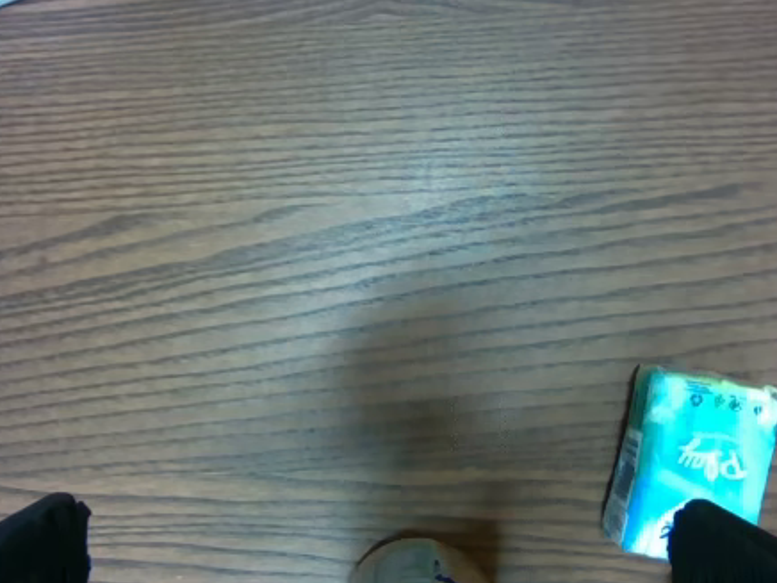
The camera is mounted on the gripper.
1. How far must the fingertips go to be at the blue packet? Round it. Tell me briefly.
About 0.17 m.
